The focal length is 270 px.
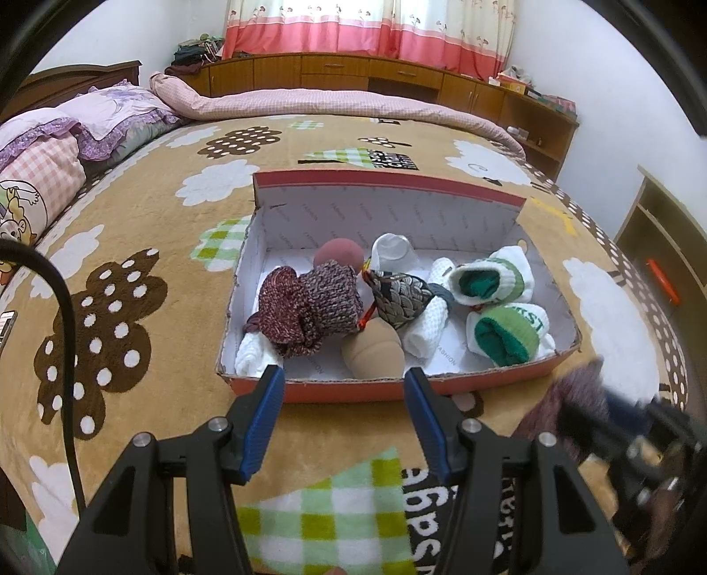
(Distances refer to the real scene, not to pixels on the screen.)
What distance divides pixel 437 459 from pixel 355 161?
525 mm

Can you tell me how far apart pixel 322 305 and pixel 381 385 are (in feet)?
0.187

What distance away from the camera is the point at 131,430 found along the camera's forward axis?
145 mm

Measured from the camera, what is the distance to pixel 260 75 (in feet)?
4.943

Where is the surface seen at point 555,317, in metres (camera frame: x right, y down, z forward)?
(0.201, 0.014, 0.197)

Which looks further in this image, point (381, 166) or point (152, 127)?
point (152, 127)

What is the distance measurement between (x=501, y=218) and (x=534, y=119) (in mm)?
2122

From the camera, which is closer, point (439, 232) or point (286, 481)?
point (286, 481)

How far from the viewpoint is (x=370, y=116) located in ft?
2.727

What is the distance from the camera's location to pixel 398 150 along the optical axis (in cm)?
54.7

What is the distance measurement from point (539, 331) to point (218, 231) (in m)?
0.348

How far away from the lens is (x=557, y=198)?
0.512 m

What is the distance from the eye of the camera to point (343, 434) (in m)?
0.167

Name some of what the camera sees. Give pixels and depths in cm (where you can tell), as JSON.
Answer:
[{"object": "white roll", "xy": [254, 356], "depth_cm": 16.1}, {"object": "tan roll", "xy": [373, 352], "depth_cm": 16.5}, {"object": "pink ball", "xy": [338, 254]}]

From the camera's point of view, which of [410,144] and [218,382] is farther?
[410,144]

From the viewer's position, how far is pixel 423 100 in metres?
1.717

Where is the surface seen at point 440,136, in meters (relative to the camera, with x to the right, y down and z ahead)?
(0.315, -0.528, 0.706)

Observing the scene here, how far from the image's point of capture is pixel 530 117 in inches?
52.00
